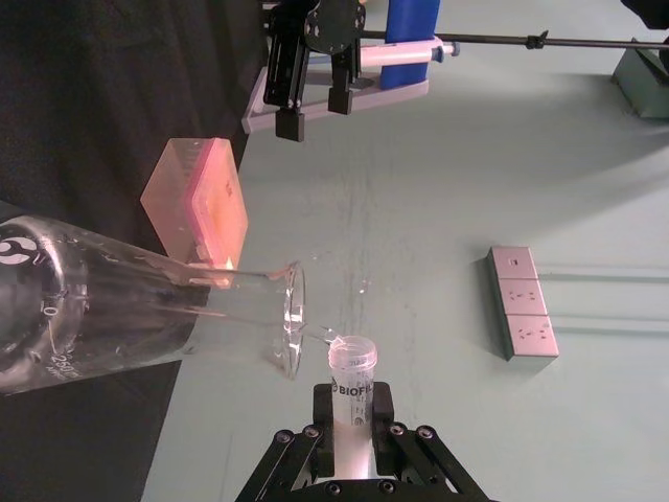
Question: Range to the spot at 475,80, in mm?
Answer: 1325mm

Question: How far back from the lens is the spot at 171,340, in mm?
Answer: 147mm

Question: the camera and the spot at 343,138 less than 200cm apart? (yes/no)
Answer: yes

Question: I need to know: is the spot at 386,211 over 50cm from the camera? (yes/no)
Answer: yes

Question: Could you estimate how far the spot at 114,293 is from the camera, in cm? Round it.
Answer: 15cm

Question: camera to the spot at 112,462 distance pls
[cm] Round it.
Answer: 31cm

